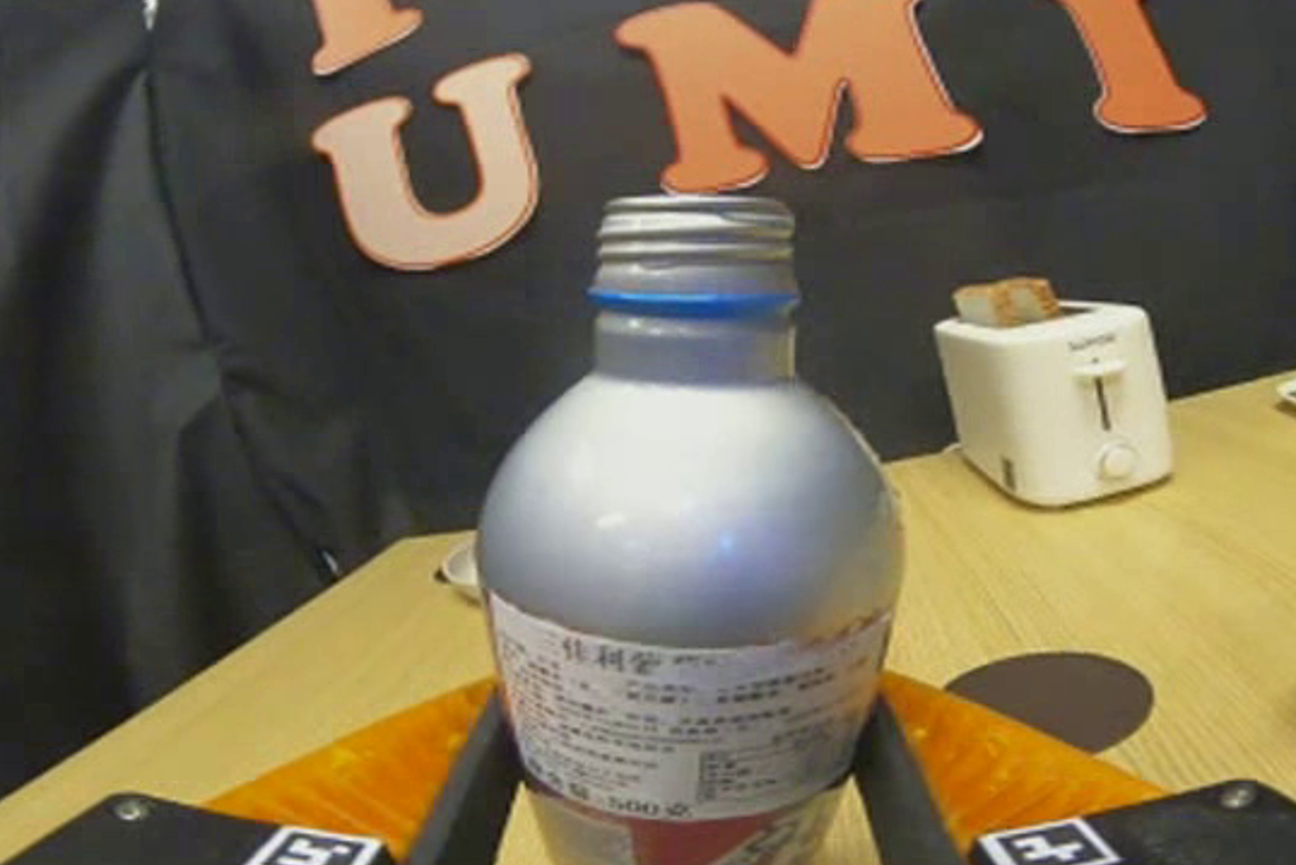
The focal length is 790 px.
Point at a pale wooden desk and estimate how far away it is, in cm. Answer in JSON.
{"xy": [1270, 545], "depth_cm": 36.5}
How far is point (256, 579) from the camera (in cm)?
96.0
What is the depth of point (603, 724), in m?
0.10
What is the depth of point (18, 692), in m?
0.63
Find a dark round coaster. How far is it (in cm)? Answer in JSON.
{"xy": [1051, 699], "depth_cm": 31.4}
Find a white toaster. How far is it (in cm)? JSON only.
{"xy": [1053, 401], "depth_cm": 51.9}
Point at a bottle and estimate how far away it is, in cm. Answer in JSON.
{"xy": [690, 596], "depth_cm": 9.5}
